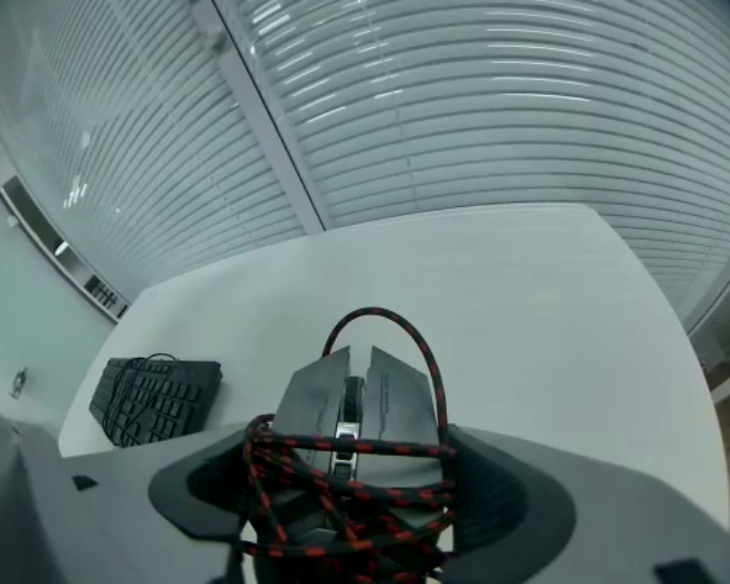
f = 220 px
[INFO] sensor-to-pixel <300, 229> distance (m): 0.391
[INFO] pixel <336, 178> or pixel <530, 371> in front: pixel <530, 371>
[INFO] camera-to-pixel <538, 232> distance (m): 0.231
